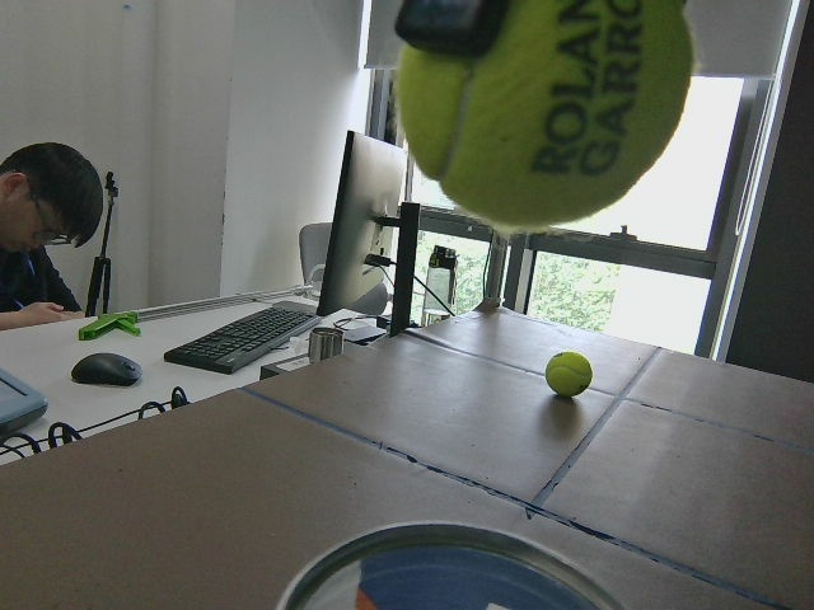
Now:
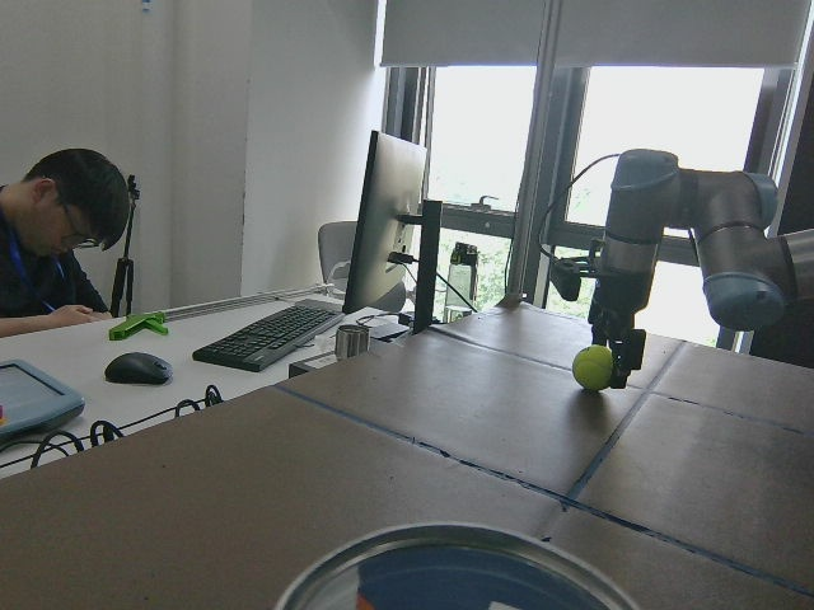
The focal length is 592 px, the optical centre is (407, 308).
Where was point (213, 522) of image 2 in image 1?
[167, 529]
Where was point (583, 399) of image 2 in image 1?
[555, 405]
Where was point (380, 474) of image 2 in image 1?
[344, 480]
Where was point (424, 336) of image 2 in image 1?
[399, 339]
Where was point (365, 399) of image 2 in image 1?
[334, 403]
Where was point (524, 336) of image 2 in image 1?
[500, 340]
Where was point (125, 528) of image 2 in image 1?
[75, 534]
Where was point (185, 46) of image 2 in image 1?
[166, 43]
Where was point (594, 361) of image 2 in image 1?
[567, 367]
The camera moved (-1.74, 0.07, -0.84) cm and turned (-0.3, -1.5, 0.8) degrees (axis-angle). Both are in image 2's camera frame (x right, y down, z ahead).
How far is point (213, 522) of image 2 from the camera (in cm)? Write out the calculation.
Same point in image 1: (167, 529)
Lens distortion: small
Without the rotation = (167, 529) rotated by (0.3, 1.5, -0.8) degrees = (188, 526)
Parallax in x = 188 - 213 = -25 px
Pixels from centre = 188 - 407 = -219 px
Depth = (focal length * move right - pixels from centre * move ahead) / parallax = (592 * (-1.74) - (-219) * (-0.84)) / (-25) = (-1030.08 - 183.96) / (-25) = -1214.04 / (-25) = 48.6 cm
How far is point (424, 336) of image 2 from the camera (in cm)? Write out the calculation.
Same point in image 1: (399, 339)
Lens distortion: small
Without the rotation = (399, 339) rotated by (0.3, 1.5, -0.8) degrees = (415, 336)
Parallax in x = 415 - 424 = -9 px, too small to triangulate
Depth ≈ 108.4 cm
